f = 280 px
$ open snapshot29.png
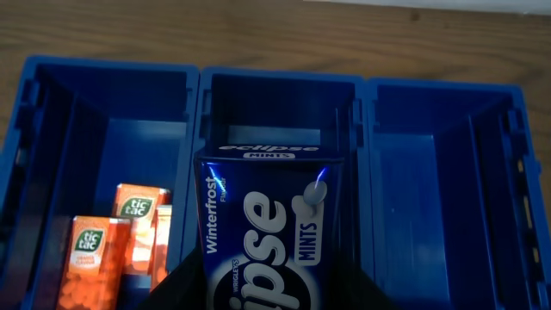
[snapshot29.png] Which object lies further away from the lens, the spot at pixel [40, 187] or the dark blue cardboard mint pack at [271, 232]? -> the spot at pixel [40, 187]
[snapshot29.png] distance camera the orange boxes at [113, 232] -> 0.183 m
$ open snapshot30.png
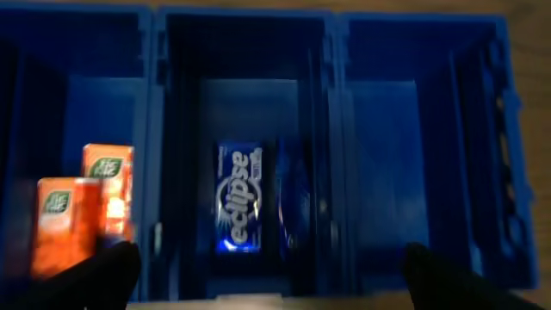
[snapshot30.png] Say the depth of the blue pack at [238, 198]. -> 0.191 m
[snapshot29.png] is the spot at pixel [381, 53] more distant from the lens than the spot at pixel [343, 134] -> yes
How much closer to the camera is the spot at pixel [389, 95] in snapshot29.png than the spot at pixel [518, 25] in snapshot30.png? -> 0.079 m
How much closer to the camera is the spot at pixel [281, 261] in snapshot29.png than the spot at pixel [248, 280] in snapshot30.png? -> 0.112 m
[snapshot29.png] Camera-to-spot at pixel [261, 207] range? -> 0.069 m
